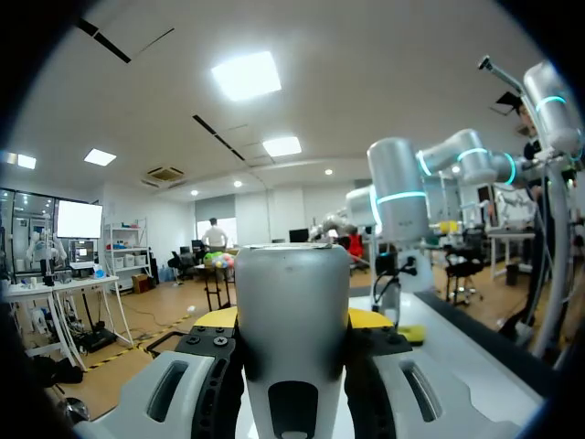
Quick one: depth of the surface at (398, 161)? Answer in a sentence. The camera's distance to the surface at (398, 161) comes out to 0.29 meters.
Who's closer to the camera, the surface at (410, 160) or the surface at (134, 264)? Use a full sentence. Looking at the surface at (410, 160) and the surface at (134, 264), what sits nearer the lens is the surface at (410, 160).
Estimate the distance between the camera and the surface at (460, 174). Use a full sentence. From where the picture was taken, the surface at (460, 174) is about 3.66 meters away.
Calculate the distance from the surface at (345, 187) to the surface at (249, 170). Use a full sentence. A straight line from the surface at (345, 187) to the surface at (249, 170) would be 2.42 meters long.
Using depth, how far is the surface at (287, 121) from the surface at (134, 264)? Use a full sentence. The Euclidean distance from the surface at (287, 121) to the surface at (134, 264) measures 4.40 meters.
